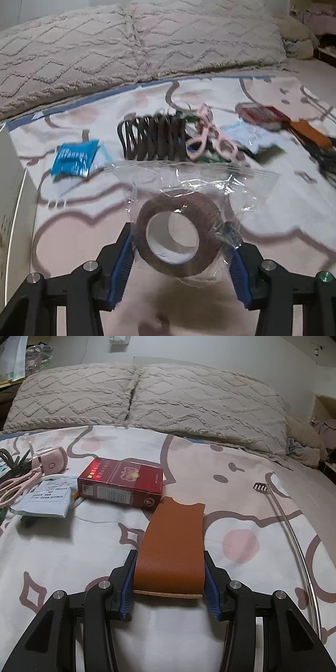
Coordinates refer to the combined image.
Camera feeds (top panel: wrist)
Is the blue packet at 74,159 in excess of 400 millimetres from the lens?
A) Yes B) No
B

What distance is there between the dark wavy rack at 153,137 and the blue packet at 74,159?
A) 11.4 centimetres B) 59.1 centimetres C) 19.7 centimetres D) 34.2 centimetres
A

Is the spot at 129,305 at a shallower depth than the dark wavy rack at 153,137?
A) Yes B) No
A

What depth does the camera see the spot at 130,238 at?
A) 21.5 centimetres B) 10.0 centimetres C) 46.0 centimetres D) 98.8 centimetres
B

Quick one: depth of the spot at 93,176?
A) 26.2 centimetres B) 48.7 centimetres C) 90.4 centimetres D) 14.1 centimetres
A

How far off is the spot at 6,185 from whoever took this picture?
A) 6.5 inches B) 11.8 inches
A

